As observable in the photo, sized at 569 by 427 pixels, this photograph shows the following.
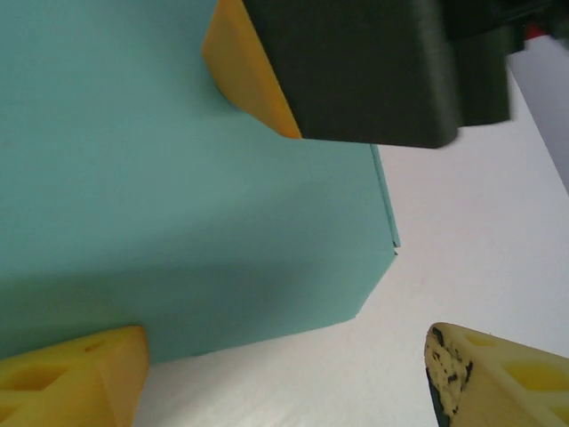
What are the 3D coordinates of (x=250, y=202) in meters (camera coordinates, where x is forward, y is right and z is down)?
(0.107, -0.009, -0.003)

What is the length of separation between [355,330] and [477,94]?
0.128 metres

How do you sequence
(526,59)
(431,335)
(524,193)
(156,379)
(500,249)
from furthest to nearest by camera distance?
(526,59), (524,193), (500,249), (156,379), (431,335)

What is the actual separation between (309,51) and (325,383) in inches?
5.35

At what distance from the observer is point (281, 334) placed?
140 millimetres

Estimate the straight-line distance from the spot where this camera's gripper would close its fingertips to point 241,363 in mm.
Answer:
48

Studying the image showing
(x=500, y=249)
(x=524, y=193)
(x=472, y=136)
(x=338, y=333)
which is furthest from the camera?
(x=524, y=193)

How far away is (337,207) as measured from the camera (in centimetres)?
12.4

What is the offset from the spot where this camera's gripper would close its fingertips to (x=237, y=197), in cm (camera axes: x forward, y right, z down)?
(1.2, -1.5, -3.9)

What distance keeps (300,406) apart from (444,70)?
0.133 m

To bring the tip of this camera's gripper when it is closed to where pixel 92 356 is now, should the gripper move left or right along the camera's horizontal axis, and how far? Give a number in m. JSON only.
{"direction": "left", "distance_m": 0.042}

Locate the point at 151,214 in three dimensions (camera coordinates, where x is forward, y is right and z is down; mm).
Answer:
(93, -35, 0)

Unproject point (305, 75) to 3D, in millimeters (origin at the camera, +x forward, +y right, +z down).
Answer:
(74, 5, -29)

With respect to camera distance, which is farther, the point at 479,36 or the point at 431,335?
the point at 431,335

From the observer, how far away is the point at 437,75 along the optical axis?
0.205 ft

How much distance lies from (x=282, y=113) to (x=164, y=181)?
1.46 inches

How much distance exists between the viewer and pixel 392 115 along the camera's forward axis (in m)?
0.071

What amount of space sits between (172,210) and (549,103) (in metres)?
0.567

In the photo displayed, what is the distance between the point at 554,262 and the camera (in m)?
0.357

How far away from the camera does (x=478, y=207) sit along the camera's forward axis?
289 mm

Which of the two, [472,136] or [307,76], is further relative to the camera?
[472,136]

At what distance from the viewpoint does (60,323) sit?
0.269ft

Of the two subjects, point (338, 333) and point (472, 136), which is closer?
point (338, 333)

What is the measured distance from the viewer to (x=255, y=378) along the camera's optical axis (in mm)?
134

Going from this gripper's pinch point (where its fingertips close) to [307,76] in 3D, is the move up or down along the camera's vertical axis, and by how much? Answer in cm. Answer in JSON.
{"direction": "up", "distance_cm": 6.4}

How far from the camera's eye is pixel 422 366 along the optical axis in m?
0.192

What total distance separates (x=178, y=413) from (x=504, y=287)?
0.876ft
